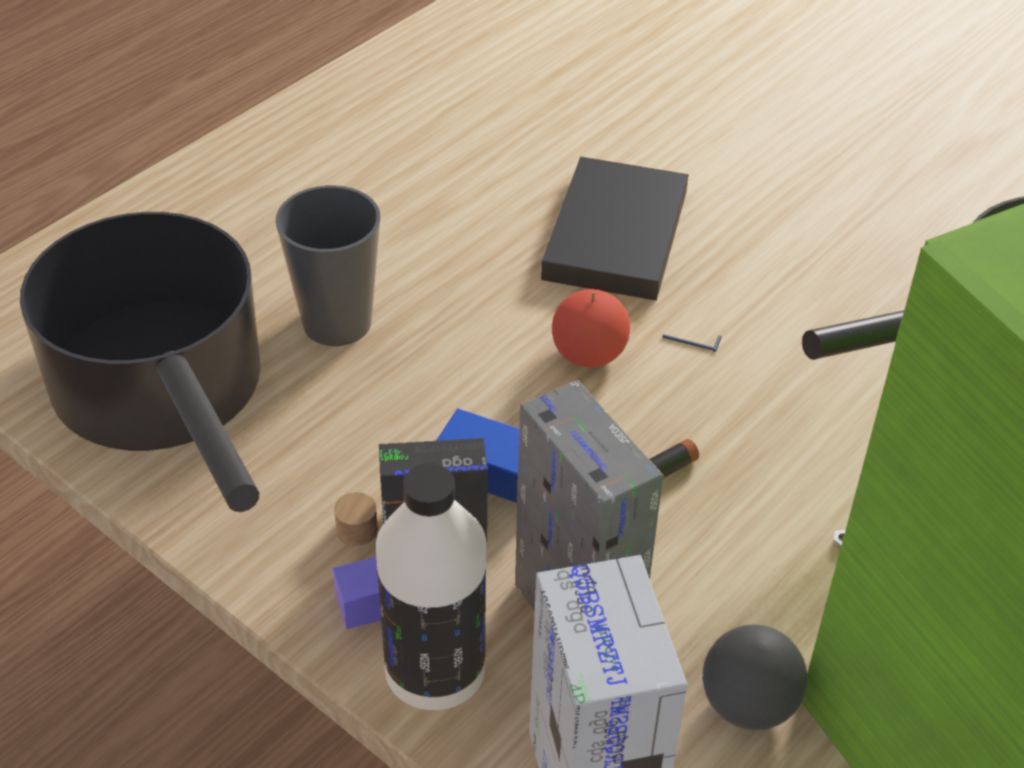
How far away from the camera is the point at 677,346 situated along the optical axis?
4.111ft

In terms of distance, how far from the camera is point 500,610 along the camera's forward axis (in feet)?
3.50

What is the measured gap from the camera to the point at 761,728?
97.7 cm

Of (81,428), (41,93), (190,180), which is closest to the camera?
(81,428)

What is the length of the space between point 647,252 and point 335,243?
261 millimetres

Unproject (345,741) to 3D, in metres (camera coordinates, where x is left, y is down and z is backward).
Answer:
(0.201, 0.432, -1.873)

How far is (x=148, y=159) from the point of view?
2671mm

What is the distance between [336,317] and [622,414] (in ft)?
0.78

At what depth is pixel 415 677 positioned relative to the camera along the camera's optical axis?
38.79 inches

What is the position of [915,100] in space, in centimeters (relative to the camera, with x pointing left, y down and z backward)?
(-39.1, -27.5, -150.0)

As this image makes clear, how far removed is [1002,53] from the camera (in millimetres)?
1560

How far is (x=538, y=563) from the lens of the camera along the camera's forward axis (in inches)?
40.35

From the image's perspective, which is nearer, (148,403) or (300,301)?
(148,403)

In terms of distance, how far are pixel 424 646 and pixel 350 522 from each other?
0.16 metres

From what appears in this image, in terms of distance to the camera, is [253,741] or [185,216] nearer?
[185,216]

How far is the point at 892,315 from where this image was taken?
1.12 meters

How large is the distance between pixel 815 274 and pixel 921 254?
0.58 m

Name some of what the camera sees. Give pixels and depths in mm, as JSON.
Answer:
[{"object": "hex key", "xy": [694, 343], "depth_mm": 1252}, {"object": "bottle", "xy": [432, 593], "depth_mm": 920}]
